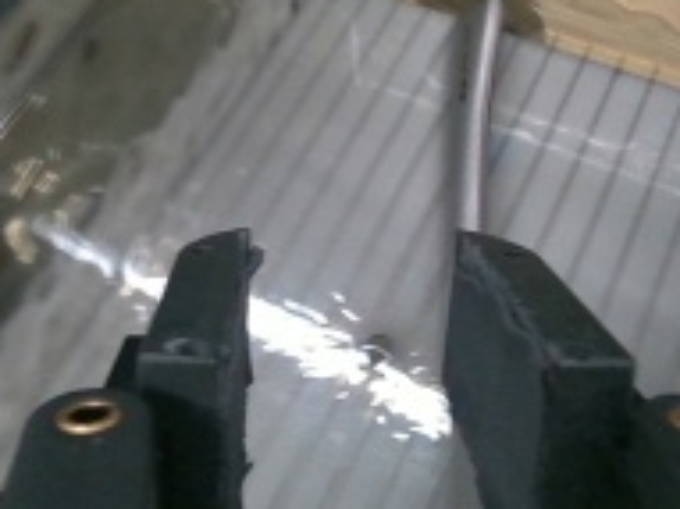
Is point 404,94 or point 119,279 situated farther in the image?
point 404,94

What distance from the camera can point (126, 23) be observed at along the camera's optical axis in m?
0.185

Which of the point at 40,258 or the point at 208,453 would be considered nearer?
the point at 208,453

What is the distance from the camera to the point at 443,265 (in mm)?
210

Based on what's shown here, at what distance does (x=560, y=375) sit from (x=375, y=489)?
0.399ft

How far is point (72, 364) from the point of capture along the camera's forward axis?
7.91 inches

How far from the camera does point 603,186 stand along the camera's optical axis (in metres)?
0.221

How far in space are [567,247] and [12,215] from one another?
0.468 ft

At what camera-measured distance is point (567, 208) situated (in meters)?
0.218

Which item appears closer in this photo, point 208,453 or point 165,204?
point 208,453

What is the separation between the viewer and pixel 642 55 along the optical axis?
0.239 meters

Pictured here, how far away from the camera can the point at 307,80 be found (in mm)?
240

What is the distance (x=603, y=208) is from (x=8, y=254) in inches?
6.16

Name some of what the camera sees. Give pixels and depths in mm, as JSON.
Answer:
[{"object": "silver utensil", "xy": [478, 112], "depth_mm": 231}]

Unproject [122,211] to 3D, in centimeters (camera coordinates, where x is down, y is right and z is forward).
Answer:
(-1.2, -6.1, 21.4)

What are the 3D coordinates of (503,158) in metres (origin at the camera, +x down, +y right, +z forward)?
(-0.028, 0.046, 0.226)

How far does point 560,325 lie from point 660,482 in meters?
0.018

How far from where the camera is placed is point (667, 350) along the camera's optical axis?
7.88 inches
